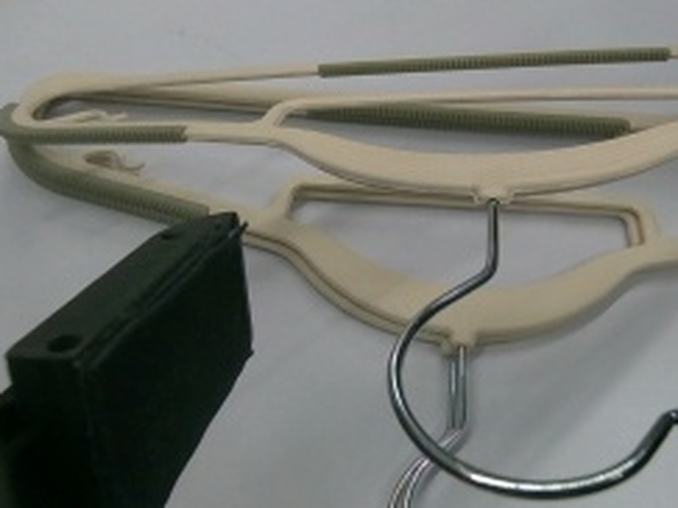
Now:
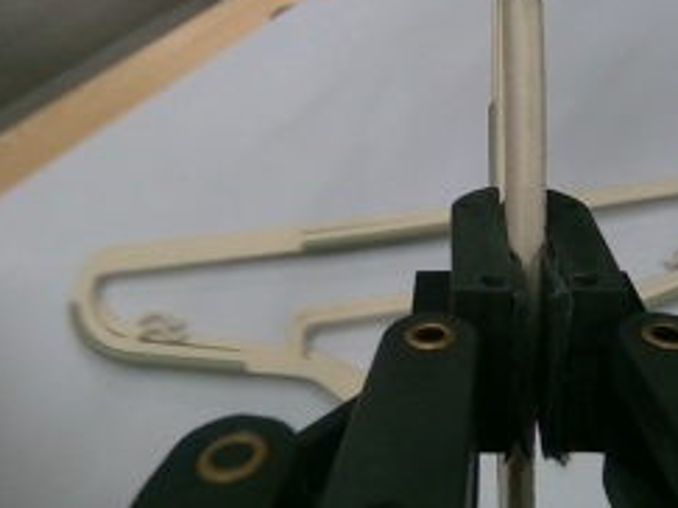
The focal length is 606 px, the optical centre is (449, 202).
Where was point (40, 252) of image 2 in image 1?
out of view
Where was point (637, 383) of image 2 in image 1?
on the gripper
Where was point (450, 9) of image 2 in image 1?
out of view
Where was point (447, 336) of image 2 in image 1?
on the gripper
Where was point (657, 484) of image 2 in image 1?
on the gripper
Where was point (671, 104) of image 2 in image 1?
out of view
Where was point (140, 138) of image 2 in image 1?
out of view
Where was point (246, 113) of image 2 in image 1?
out of view
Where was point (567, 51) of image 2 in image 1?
out of view
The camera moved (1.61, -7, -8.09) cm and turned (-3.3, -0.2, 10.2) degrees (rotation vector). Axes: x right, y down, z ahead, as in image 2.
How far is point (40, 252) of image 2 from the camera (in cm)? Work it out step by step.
Match in image 1: out of view, so can't triangulate
Depth ≈ 37.8 cm
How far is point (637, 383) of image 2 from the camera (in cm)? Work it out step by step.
Match in image 1: it moves with the camera, so can't triangulate
Depth ≈ 6.5 cm
